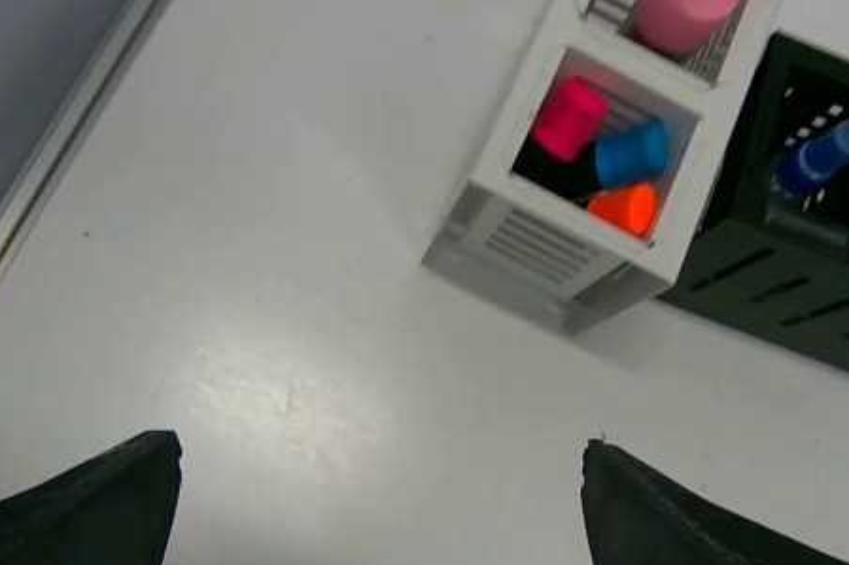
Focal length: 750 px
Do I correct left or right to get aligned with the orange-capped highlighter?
right
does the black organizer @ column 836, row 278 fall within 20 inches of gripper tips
yes
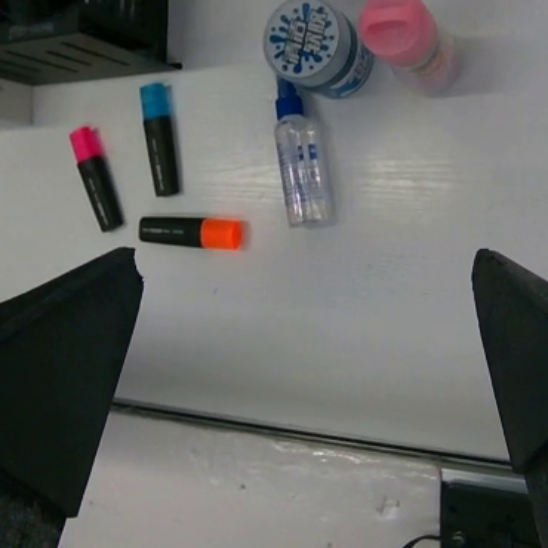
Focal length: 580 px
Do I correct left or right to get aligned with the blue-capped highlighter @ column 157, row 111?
left
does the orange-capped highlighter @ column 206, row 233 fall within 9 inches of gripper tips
no
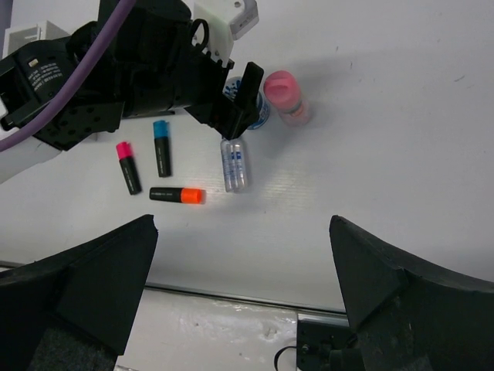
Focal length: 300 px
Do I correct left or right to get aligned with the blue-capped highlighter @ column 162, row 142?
left
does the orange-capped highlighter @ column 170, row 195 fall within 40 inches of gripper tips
yes
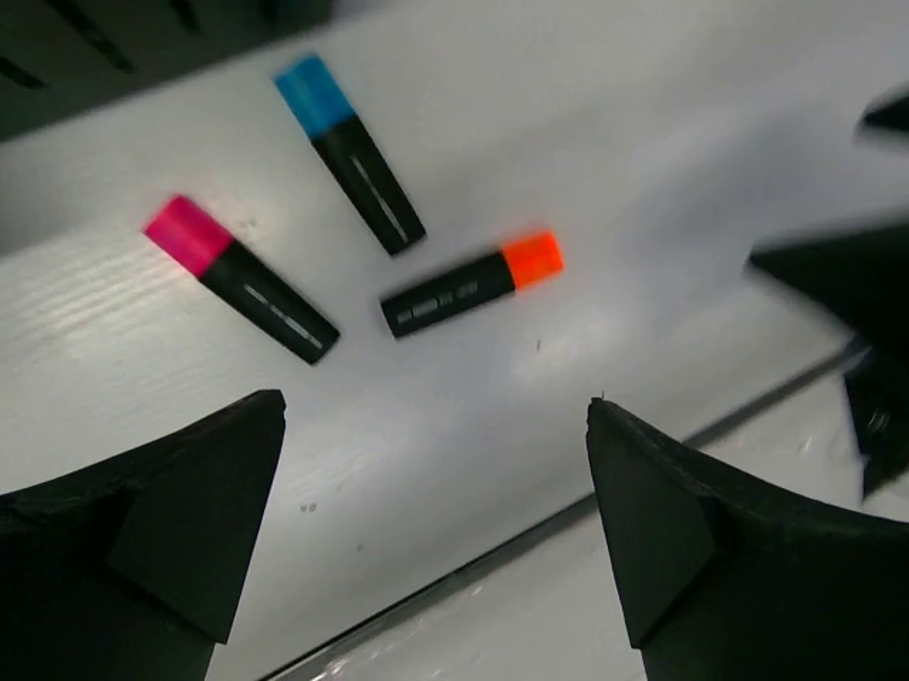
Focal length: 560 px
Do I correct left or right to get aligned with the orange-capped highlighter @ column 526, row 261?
right
